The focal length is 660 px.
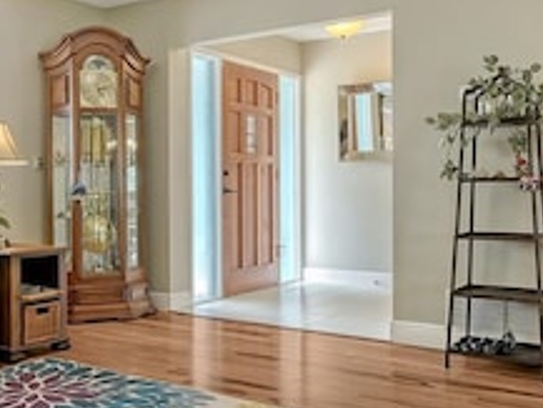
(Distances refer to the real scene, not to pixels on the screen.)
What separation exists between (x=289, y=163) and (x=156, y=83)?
1881mm

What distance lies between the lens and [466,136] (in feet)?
12.2

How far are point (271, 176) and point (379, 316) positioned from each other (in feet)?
6.57

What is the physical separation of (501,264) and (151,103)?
2.88 m

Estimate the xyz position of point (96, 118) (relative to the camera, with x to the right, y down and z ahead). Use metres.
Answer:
(-1.29, -0.64, 4.85)

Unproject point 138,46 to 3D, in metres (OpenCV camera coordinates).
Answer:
(-1.05, -1.26, 5.19)

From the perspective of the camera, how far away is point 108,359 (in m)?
3.68

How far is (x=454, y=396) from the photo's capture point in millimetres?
3009

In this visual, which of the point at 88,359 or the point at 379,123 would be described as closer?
the point at 88,359

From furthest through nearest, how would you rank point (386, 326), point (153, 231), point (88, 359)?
point (153, 231), point (386, 326), point (88, 359)

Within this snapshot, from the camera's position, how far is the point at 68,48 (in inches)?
185

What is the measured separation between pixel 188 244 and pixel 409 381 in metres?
2.43

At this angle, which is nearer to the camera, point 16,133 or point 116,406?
point 116,406

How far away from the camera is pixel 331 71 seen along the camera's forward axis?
6.30 m

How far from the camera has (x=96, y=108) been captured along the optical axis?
15.8 feet

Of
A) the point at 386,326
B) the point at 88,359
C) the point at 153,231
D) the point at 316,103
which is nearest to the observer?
the point at 88,359

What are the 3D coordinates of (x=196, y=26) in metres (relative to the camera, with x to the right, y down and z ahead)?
(-0.56, -1.34, 4.89)

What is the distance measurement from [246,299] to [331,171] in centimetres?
159

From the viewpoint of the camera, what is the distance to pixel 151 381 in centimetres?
323

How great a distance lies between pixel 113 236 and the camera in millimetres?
4894

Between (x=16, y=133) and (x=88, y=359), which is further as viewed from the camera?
(x=16, y=133)

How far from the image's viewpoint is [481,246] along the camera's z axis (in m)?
3.76

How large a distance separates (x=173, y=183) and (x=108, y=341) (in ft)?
4.66
